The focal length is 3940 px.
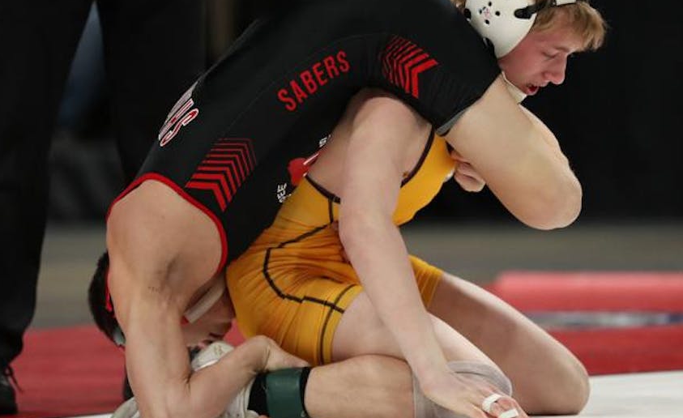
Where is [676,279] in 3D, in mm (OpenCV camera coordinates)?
(957, 202, 11220)

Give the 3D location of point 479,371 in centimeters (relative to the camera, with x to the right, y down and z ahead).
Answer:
(19, 23, 554)

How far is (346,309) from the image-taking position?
5783mm

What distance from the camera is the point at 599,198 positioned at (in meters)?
16.9

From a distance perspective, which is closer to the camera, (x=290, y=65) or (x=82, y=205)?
(x=290, y=65)

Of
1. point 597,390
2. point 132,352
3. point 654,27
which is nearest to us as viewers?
point 132,352

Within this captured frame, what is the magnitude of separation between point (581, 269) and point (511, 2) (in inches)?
271

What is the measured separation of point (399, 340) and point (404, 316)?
4cm

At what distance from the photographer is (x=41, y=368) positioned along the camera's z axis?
771cm

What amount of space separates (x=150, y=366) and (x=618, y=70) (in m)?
11.1

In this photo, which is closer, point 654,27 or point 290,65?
point 290,65

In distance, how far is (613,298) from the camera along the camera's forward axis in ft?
34.3

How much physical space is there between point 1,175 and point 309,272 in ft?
2.87

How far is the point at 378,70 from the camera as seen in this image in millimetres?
5651

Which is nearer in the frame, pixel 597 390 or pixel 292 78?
pixel 292 78

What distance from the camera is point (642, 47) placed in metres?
16.4

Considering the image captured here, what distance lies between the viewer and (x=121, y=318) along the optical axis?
5618mm

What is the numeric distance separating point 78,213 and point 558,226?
1191 cm

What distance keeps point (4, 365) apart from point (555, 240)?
8.91 metres

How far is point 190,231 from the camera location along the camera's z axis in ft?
18.6

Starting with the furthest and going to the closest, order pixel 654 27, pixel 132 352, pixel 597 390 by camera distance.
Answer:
pixel 654 27, pixel 597 390, pixel 132 352

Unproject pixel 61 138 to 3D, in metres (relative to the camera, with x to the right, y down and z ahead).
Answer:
(-1.21, -0.30, 17.12)

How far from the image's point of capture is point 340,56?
5632mm
